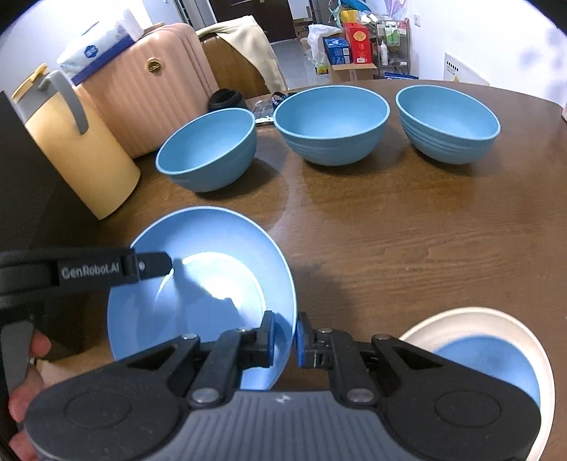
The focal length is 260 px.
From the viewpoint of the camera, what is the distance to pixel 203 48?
513 mm

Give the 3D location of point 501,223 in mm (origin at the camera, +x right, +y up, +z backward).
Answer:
(267, 41, -242)

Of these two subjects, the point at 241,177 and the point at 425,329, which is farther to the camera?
the point at 241,177

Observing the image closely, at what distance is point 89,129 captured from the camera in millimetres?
307

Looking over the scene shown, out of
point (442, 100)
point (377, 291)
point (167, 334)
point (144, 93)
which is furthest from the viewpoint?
point (144, 93)

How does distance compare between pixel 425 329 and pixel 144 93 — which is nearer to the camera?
pixel 425 329

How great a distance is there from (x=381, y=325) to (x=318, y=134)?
287 mm

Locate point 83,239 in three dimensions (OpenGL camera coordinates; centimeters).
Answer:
(-34.8, 3.0, -35.6)

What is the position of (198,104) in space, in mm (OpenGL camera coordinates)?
(-158, 279, -406)

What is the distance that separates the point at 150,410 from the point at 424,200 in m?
0.328

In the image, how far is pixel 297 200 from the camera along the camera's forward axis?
32.5cm

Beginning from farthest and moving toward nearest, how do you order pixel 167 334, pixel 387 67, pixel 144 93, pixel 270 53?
pixel 387 67 > pixel 270 53 > pixel 144 93 > pixel 167 334

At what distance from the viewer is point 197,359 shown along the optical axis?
82mm

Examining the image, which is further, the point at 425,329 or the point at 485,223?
the point at 485,223

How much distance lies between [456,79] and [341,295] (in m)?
1.477

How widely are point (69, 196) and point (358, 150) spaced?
460mm

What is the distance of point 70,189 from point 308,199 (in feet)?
1.332

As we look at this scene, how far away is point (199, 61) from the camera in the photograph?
0.386 metres

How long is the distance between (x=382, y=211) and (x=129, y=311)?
0.274m

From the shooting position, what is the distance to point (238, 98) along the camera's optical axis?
1.372ft

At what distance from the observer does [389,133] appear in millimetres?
360

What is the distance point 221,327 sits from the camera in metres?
0.168

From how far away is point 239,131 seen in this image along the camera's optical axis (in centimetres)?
36.8
